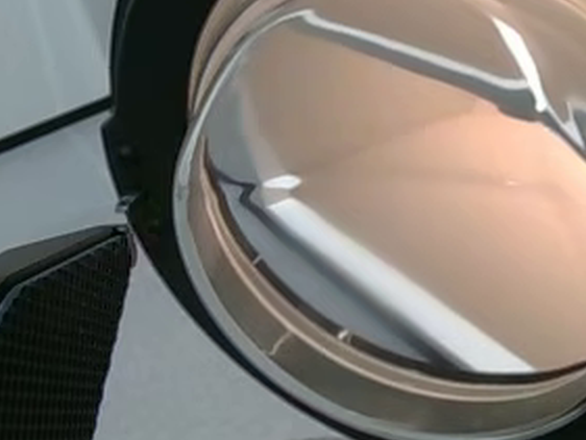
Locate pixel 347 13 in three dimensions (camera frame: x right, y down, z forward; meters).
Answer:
(0.025, -0.094, 0.366)

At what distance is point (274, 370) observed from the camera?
46.5 cm

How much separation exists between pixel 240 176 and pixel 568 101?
0.18 metres

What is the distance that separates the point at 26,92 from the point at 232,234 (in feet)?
4.92

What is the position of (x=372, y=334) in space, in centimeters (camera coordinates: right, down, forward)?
(4.5, 6.3, 45.3)

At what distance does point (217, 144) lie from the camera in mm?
431

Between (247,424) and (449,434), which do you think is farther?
(247,424)

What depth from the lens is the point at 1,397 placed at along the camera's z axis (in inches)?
3.19

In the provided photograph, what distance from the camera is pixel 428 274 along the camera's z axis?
417 millimetres

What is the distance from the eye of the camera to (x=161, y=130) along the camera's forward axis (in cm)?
49.1

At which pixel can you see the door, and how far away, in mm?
[455, 167], 377 mm

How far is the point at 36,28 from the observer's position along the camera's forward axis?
1.77 meters

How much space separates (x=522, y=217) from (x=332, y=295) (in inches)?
4.83

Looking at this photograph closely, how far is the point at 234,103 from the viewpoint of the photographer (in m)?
0.41

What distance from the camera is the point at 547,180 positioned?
1.176ft

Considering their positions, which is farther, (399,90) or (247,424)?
(247,424)

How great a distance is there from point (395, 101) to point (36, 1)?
1536mm
